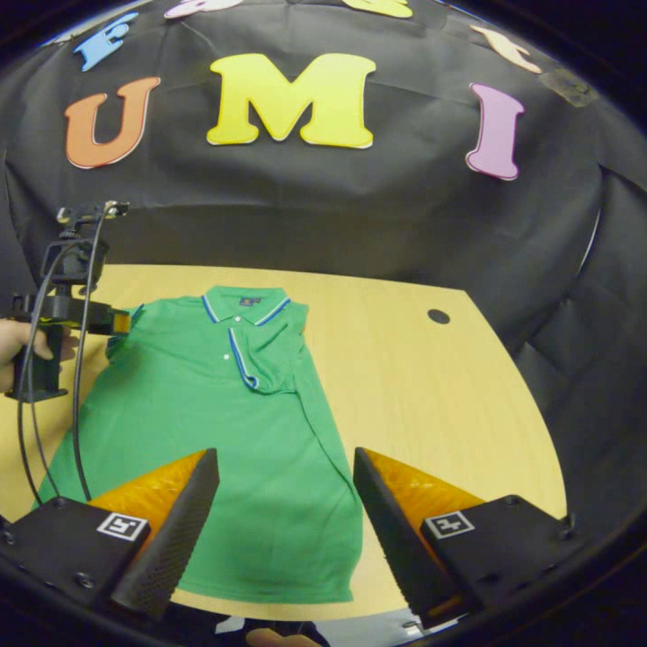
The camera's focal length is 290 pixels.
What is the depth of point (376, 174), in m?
0.497
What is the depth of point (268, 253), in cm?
67.8
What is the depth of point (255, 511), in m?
0.256
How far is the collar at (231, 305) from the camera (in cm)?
59.4
